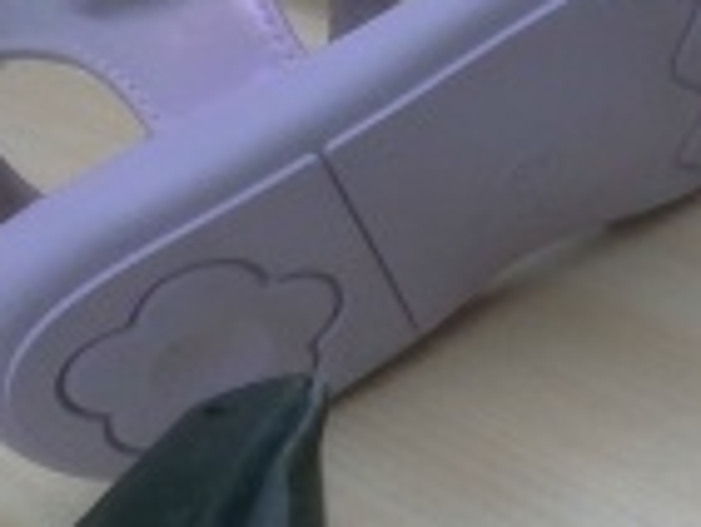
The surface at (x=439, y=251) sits 157mm from the camera.
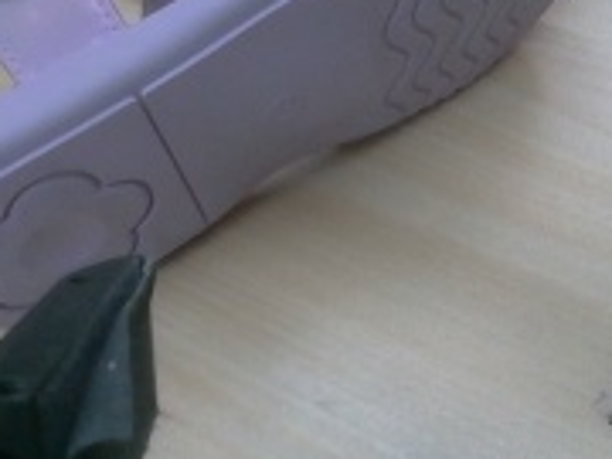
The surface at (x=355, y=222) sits 172mm from the camera.
